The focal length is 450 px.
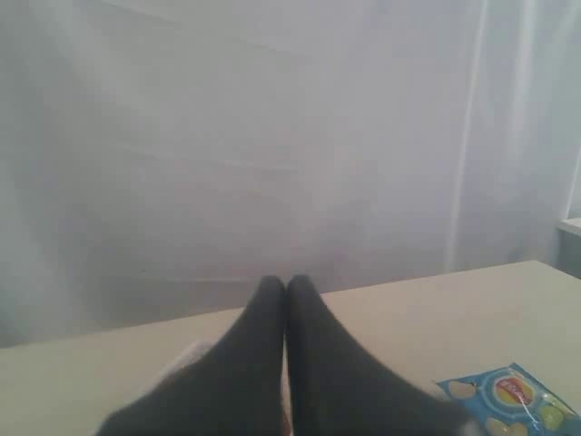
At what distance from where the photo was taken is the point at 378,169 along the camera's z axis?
42.44 inches

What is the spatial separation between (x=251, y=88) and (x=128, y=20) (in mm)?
250

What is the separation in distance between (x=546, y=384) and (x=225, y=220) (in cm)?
64.6

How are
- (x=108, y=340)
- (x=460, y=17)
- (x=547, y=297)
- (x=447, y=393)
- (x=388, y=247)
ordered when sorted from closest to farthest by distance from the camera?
(x=447, y=393) < (x=108, y=340) < (x=547, y=297) < (x=460, y=17) < (x=388, y=247)

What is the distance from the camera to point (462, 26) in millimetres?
1019

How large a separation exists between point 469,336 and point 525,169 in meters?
0.70

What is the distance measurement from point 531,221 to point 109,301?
3.796ft

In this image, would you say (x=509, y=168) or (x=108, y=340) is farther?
(x=509, y=168)

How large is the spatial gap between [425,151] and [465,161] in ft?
0.43

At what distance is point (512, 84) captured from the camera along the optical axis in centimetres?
112.7

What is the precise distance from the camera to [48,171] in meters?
0.80

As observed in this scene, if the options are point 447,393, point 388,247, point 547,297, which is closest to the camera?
point 447,393

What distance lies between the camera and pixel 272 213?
3.342ft

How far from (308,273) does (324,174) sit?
0.842 feet

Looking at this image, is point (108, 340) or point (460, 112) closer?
point (108, 340)

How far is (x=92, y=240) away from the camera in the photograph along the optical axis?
87.1 cm

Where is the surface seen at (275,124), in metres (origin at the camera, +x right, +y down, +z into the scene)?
(-0.029, -0.156, 0.949)

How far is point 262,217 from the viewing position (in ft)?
3.33

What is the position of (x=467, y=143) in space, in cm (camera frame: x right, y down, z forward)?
(45.2, -14.0, 114.0)

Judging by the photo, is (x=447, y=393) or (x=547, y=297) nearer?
(x=447, y=393)

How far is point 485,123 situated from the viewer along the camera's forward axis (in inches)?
44.72

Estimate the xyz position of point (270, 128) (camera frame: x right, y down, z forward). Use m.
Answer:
(-0.041, -0.148, 0.948)

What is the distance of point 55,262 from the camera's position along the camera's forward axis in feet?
2.79
